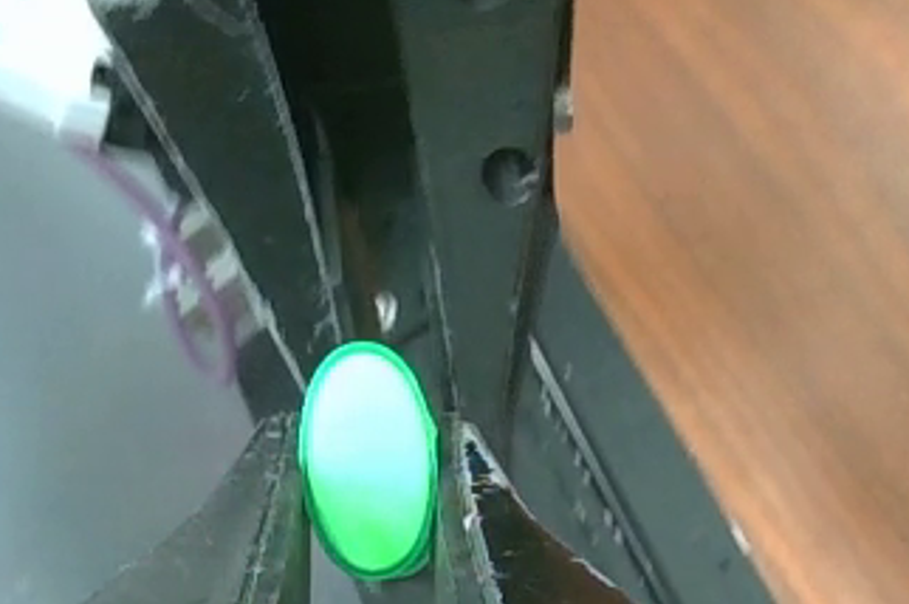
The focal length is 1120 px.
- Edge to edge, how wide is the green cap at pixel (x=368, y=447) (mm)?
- 16 mm.
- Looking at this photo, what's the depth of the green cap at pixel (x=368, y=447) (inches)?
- 5.0 in.
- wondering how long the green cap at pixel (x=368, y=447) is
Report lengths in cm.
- 2.7 cm.
